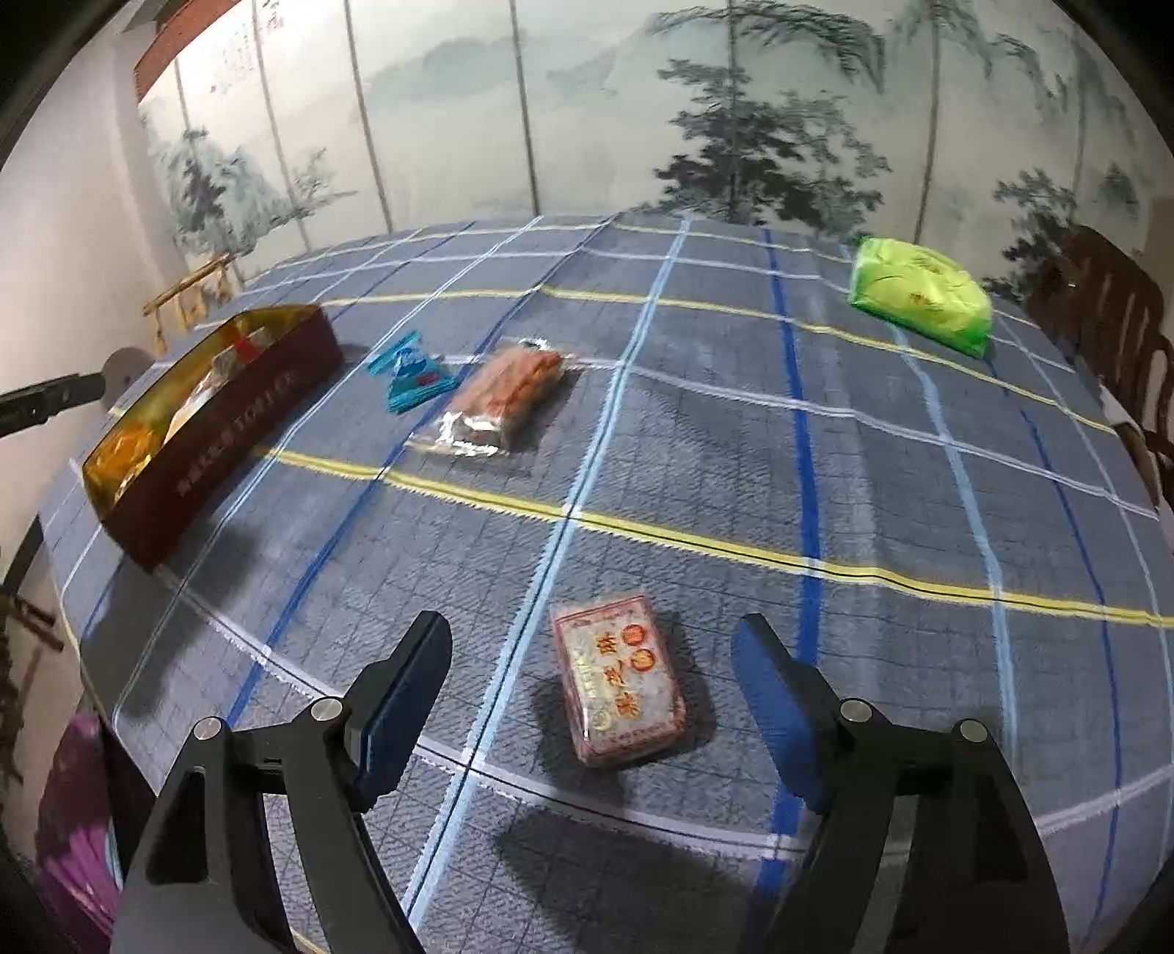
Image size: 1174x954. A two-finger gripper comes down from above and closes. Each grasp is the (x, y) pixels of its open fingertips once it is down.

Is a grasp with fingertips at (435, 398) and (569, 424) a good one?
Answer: Yes

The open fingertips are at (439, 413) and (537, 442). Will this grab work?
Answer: Yes

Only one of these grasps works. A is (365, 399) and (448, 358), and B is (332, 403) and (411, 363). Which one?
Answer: A

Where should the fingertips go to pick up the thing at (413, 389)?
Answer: [[370, 398], [442, 360]]

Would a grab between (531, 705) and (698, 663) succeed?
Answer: Yes

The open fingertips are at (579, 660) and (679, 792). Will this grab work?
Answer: No

